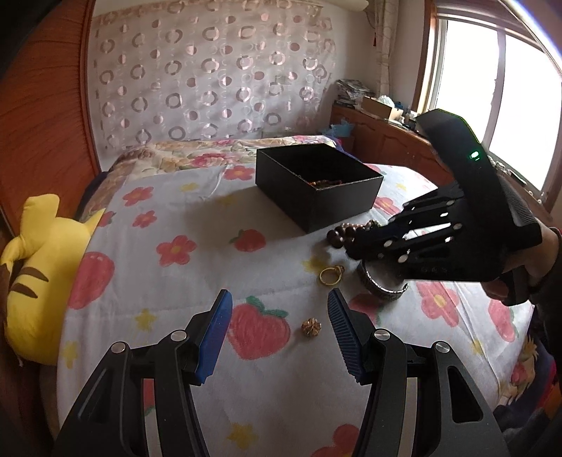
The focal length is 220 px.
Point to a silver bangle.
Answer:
(379, 289)

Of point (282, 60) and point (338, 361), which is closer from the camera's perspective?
point (338, 361)

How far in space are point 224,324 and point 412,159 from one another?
1.676 metres

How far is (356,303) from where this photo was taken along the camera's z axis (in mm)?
180

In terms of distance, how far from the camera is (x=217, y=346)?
0.088 m

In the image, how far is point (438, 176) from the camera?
1.119 m

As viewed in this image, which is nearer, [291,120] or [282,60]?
[282,60]

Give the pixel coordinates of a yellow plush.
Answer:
(41, 274)

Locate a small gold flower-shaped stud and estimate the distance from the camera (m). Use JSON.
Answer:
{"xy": [312, 327], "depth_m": 0.155}

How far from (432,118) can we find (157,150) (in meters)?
1.263

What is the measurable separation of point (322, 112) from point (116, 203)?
224.4 centimetres

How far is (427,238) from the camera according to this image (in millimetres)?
134

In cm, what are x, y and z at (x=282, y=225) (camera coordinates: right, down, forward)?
(0.2, -1.6, 25.2)

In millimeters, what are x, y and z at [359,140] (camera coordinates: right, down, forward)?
(734, -915, 1757)

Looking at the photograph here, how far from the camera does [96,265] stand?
0.174 m

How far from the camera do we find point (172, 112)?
1.515 meters

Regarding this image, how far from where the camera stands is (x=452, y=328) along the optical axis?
157 mm

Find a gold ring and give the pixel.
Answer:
[331, 274]

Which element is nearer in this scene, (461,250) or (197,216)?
(461,250)

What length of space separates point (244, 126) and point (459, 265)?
2138 millimetres

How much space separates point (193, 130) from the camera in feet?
5.612
